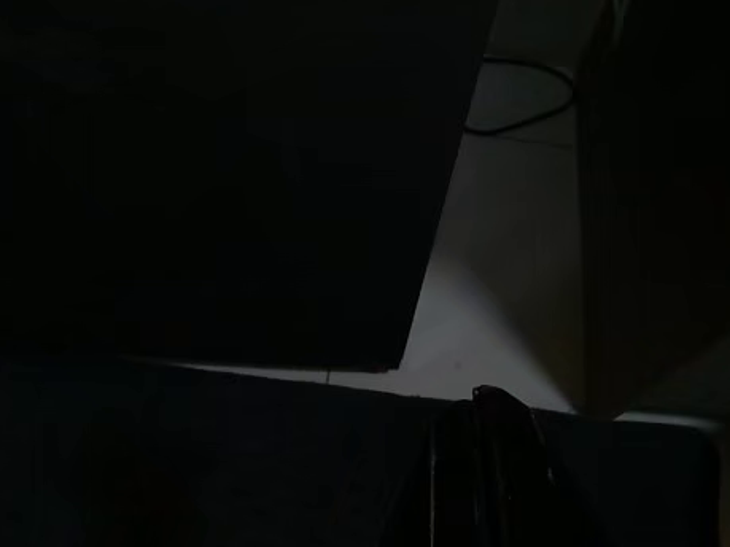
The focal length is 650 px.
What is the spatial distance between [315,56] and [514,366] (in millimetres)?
422

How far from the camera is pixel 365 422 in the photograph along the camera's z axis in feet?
1.871

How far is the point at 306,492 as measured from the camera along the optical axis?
53.9 cm

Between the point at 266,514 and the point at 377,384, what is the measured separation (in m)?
0.155

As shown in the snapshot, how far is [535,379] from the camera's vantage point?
0.634m

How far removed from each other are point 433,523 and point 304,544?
1.601ft

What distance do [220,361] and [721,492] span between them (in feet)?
1.672

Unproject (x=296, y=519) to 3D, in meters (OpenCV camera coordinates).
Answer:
(-0.056, 0.203, 0.530)

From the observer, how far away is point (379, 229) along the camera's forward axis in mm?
421

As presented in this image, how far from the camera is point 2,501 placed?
0.548 m

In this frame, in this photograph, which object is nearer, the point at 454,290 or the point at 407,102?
the point at 407,102

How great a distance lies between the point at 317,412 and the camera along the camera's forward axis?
0.573 meters

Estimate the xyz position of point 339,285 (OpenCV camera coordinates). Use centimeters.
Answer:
(-1.8, 0.9, 48.1)

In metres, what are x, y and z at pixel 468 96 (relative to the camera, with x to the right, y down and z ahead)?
(0.052, -0.089, 0.320)

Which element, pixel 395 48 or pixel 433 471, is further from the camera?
pixel 395 48

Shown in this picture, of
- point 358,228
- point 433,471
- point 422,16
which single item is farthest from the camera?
point 358,228

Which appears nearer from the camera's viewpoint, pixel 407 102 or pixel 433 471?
pixel 433 471

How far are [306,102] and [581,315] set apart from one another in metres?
0.468

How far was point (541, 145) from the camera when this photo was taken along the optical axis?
805 millimetres

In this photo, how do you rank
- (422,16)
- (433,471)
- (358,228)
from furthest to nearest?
(358,228) > (422,16) > (433,471)

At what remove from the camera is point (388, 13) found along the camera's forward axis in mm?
282

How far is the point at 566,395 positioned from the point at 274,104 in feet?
1.449

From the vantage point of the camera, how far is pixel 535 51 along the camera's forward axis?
80.3cm
